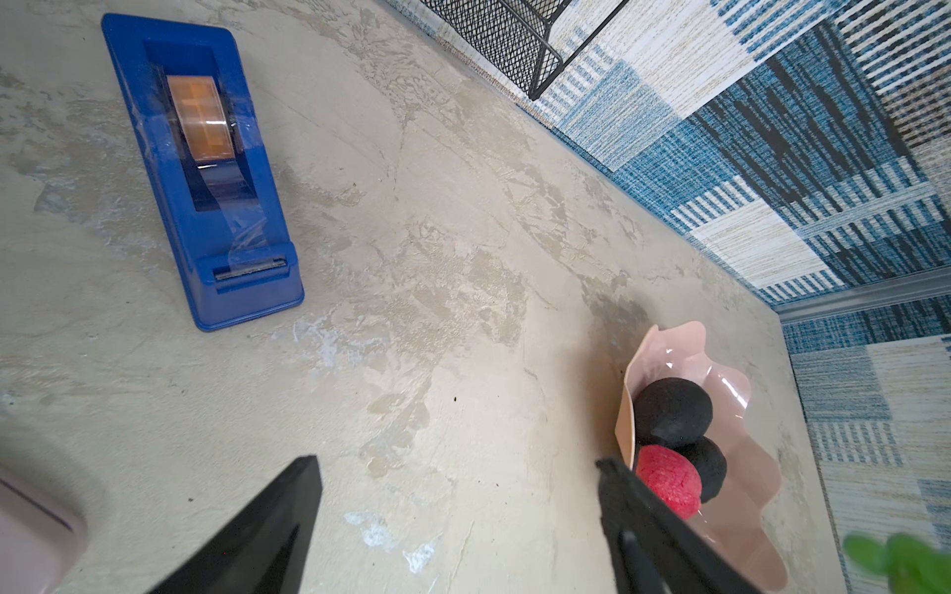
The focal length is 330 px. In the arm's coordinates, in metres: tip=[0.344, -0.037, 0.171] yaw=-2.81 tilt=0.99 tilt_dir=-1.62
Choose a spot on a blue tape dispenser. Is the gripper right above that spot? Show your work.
Blue tape dispenser: pixel (176, 63)
Where the gripper would land: (334, 463)
Gap right in the picture ≈ -0.126 m
Gap up in the picture ≈ 0.190 m
Picture right, in the arm's axes = (cos(yaw), sin(yaw)) = (cos(-2.81), sin(-2.81)) = (-0.946, -0.326)
Picture up, in the arm's axes = (-sin(yaw), cos(yaw)) = (0.326, -0.946)
Move = gap right * picture right + gap up * picture up = -0.126 * (-0.946, -0.326) + 0.190 * (0.326, -0.946) = (0.181, -0.139) m
Goal = tip + move = (0.344, -0.037) + (0.181, -0.139) = (0.525, -0.176) m
Distance to move = sqrt(0.181^2 + (-0.139)^2) = 0.228 m
Lined up (within 0.02 m)? 0.228 >= 0.02, so no
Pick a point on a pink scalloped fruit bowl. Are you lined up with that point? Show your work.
Pink scalloped fruit bowl: pixel (728, 522)
Where the gripper would land: (334, 463)
Gap right in the picture ≈ 0.406 m
Gap up in the picture ≈ -0.062 m
Picture right, in the arm's axes = (cos(yaw), sin(yaw)) = (cos(-2.81), sin(-2.81)) = (-0.946, -0.326)
Picture up, in the arm's axes = (-sin(yaw), cos(yaw)) = (0.326, -0.946)
Move = gap right * picture right + gap up * picture up = 0.406 * (-0.946, -0.326) + (-0.062) * (0.326, -0.946) = (-0.404, -0.074) m
Goal = tip + move = (0.344, -0.037) + (-0.404, -0.074) = (-0.060, -0.111) m
Distance to move = sqrt((-0.404)^2 + (-0.074)^2) = 0.411 m
Lined up (within 0.02 m)? 0.411 >= 0.02, so no
